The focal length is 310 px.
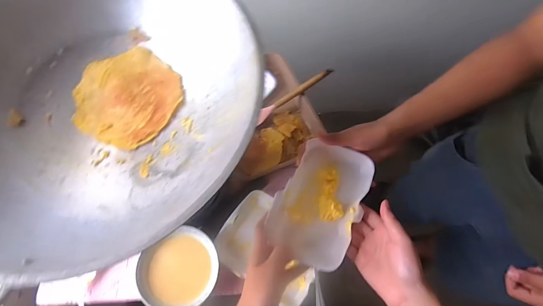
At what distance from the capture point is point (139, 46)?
0.51 meters

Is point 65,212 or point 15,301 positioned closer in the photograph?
point 65,212

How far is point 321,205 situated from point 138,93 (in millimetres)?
335

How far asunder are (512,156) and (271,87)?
57.3 centimetres

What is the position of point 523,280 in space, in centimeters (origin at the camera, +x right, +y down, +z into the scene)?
(43.4, 22.1, 53.7)

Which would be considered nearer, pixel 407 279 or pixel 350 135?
pixel 407 279

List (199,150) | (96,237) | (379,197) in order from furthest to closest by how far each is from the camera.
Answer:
(379,197)
(199,150)
(96,237)

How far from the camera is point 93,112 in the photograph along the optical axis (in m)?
0.48

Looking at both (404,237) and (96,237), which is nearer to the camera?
(96,237)

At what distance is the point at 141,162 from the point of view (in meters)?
0.45

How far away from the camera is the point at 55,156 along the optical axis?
448 mm

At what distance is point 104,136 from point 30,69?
6.26 inches

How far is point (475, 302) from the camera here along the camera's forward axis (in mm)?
1469

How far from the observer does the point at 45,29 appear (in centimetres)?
48.9

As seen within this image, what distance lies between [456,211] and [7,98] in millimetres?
880

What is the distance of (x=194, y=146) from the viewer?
1.466ft

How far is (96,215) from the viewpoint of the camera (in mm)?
399

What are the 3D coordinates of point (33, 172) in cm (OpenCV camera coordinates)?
(-32.5, 2.6, 42.4)

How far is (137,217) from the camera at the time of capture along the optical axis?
0.38 metres

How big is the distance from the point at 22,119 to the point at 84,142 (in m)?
0.10

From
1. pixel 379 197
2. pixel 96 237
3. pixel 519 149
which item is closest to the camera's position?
pixel 96 237

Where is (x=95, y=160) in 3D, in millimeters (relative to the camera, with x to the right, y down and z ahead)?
(-259, 11, 457)

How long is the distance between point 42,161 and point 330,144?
1.357 feet
